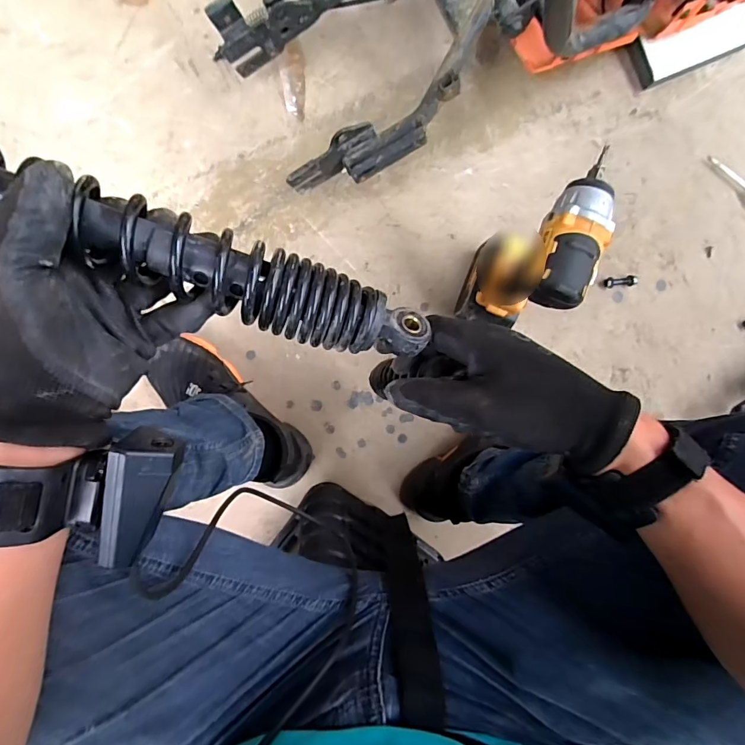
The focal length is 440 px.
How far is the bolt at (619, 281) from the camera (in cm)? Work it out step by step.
Opposite edges: (600, 284), (638, 280)
Real size ~ 6.1 cm
Apparent size = sqrt((638 - 600)**2 + (284 - 280)**2) = 38 px
Depth = focal length * real size / apparent size = 440 * 6.1 / 38 = 70.6 cm
